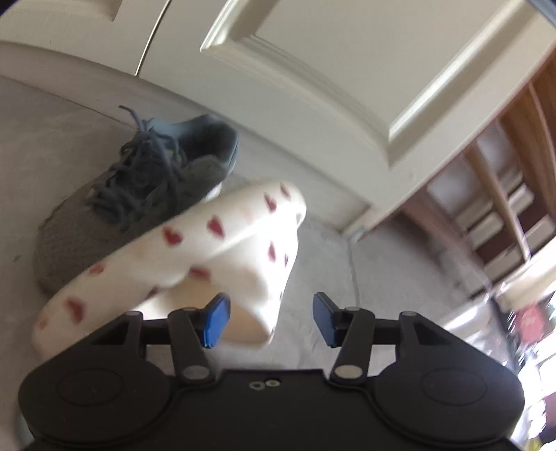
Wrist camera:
What is the distance between the spot at (416,52) and the spot at (363,210), measured point to point, in millimetres?
Answer:
253
Find the depth of the spot at (431,341). (Unit: millimetres)
Answer:
74
What's the as-the-crow-flies distance from the spot at (431,341) to the spot at (279,48), in millimetres?
Answer:
276
